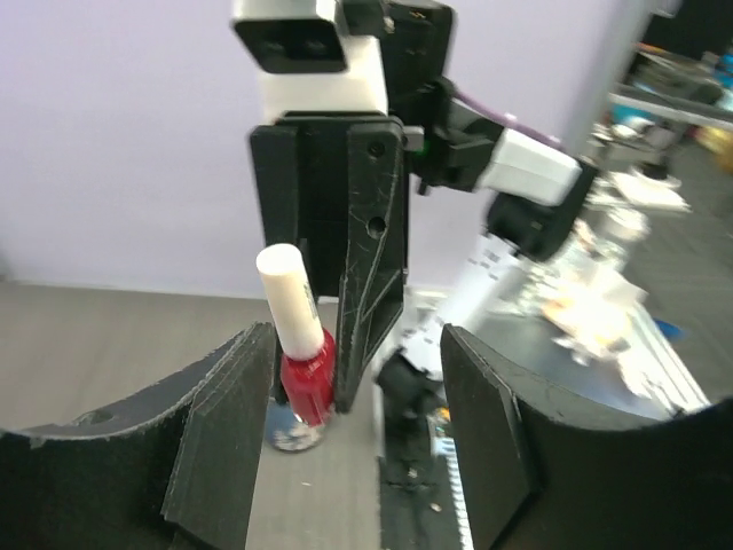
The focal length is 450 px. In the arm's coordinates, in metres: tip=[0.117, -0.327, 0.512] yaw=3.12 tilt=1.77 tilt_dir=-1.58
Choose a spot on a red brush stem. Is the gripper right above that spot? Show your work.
Red brush stem: at (306, 378)
Going straight down, the gripper lands: below the picture
Gap right in the picture: about -0.018 m
Gap up in the picture: about 0.008 m
Picture right, in the arm's axes = (cos(yaw), sin(yaw)) = (cos(3.12), sin(3.12)) = (-1.000, 0.022)
Picture up, in the arm's axes = (-sin(yaw), cos(yaw)) = (-0.022, -1.000)
Move = gap right * picture right + gap up * picture up = -0.018 * (-1.000, 0.022) + 0.008 * (-0.022, -1.000) = (0.018, -0.008) m
Target = tip + move = (0.117, -0.327) + (0.018, -0.008) = (0.135, -0.335) m
Length of the move = sqrt(0.018^2 + (-0.008)^2) = 0.01970 m
Lined up (within 0.02 m)? 0.01970 < 0.02, so yes
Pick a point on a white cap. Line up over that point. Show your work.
White cap: at (281, 268)
Going straight down, the gripper lands: below the picture
Gap right in the picture: about -0.026 m
Gap up in the picture: about 0.011 m
Picture right, in the arm's axes = (cos(yaw), sin(yaw)) = (cos(3.12), sin(3.12)) = (-1.000, 0.022)
Picture up, in the arm's axes = (-sin(yaw), cos(yaw)) = (-0.022, -1.000)
Move = gap right * picture right + gap up * picture up = -0.026 * (-1.000, 0.022) + 0.011 * (-0.022, -1.000) = (0.026, -0.012) m
Target = tip + move = (0.117, -0.327) + (0.026, -0.012) = (0.143, -0.339) m
Length of the move = sqrt(0.026^2 + (-0.012)^2) = 0.029 m
Lined up to begin with (within 0.02 m)? 0.029 >= 0.02, so no
